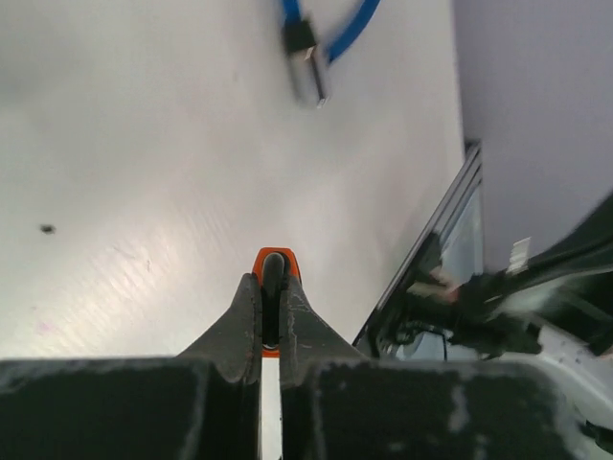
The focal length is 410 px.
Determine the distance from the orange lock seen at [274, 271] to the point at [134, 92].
around 14.3 cm
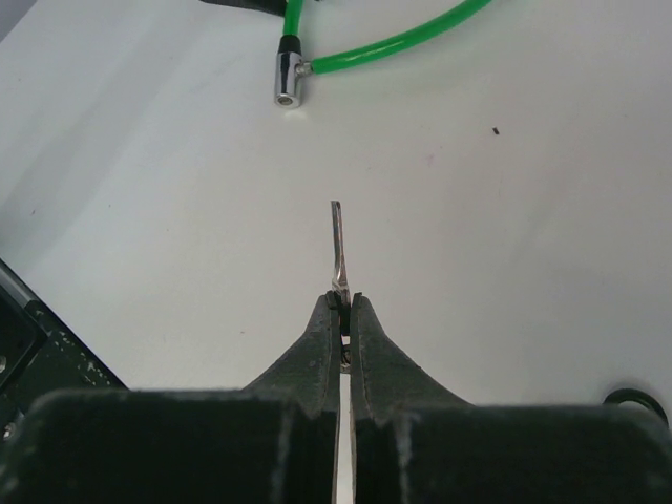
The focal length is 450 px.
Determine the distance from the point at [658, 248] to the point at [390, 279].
around 16.0 cm
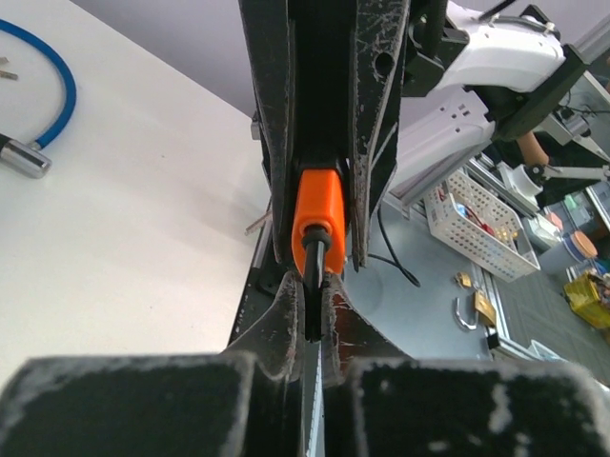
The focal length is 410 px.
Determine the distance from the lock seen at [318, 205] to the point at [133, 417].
around 12.1 cm
